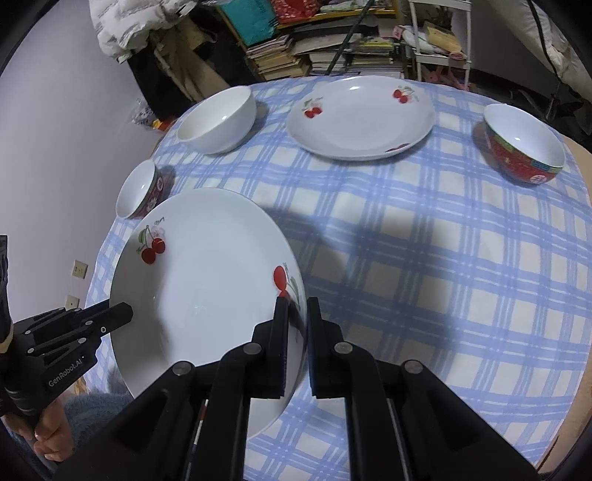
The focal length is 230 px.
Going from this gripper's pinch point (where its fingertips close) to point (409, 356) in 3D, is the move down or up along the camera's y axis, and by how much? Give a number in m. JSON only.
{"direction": "down", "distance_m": 0.056}

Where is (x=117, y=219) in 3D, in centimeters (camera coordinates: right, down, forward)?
(-43.4, -6.3, 43.1)

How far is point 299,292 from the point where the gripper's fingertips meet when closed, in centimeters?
2.0

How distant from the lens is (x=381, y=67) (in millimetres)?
701

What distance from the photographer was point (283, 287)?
12.9 cm

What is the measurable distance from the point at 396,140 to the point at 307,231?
0.490 ft

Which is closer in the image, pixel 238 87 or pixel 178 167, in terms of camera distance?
pixel 238 87

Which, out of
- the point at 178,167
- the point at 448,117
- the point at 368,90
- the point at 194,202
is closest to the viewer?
the point at 194,202

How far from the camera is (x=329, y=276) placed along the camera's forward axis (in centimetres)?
20.5

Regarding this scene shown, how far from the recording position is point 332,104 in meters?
0.288

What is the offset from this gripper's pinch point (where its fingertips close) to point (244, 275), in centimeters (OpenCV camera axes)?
(-3.6, -1.6, 2.1)

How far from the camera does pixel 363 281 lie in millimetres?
194

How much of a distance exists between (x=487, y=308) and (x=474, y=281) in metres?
0.028

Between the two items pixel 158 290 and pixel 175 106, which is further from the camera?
pixel 175 106

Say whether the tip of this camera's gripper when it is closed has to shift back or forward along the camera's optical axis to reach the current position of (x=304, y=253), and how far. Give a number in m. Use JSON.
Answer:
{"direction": "forward", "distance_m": 0.091}

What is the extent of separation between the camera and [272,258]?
133 millimetres

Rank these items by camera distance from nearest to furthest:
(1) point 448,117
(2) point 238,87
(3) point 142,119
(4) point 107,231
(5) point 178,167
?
(1) point 448,117
(2) point 238,87
(5) point 178,167
(3) point 142,119
(4) point 107,231

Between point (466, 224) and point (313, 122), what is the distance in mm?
232

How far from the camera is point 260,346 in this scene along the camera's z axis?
79mm

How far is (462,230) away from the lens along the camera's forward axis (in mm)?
172

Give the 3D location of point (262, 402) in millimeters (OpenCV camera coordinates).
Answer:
(-20, 96, 115)

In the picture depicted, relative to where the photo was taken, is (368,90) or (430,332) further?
(368,90)

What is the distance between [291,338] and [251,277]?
50 mm

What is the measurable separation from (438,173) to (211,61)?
1.119m

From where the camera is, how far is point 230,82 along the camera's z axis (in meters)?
0.887

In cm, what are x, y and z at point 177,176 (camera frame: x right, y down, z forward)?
(-20.4, -11.9, 34.7)

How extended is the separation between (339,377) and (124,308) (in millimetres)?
184
